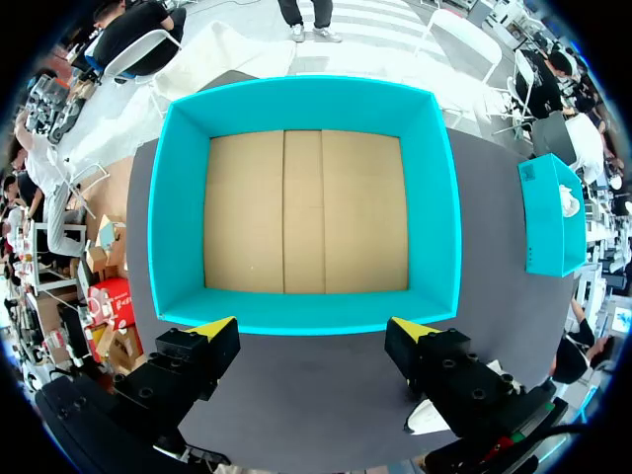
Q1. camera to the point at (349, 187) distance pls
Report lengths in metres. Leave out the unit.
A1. 0.332

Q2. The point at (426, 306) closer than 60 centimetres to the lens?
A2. Yep.

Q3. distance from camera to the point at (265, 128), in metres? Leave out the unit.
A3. 0.321

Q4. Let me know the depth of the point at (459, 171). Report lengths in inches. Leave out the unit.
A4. 13.4

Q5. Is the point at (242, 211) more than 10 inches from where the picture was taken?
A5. Yep.

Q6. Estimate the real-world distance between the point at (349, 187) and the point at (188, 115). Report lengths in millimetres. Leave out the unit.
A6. 290

